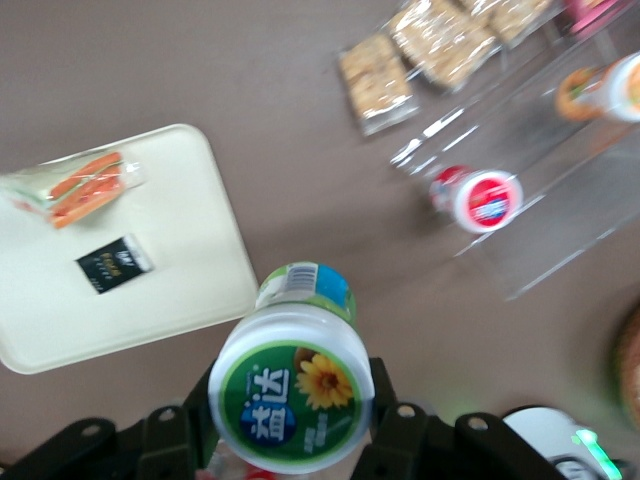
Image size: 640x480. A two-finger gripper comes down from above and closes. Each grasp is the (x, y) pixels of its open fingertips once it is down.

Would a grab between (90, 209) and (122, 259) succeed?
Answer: No

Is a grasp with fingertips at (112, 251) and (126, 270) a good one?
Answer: No

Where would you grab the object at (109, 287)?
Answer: [[103, 236], [135, 284]]

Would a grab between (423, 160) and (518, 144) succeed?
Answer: No

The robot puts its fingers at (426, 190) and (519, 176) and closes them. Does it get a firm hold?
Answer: Yes

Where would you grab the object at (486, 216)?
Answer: [[457, 234], [491, 159]]

